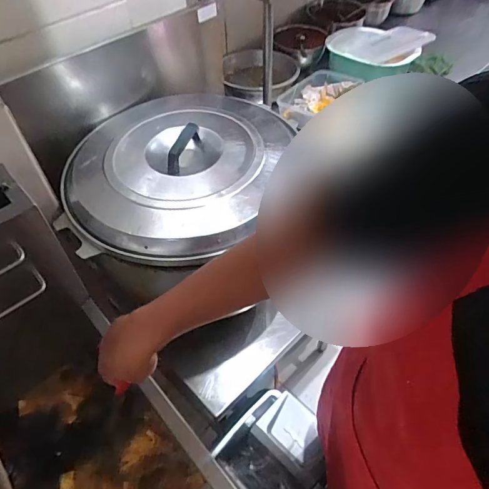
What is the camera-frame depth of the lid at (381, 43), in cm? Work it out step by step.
Opposite edges: (327, 43), (435, 38)
True size across the line of sight ~ 34.6 cm
Size in the image = sqrt((435 - 327)**2 + (43 - 38)**2) = 108 px
Focal length ~ 400 px
Depth = focal length * true size / size in the image = 400 * 34.6 / 108 = 128.1 cm
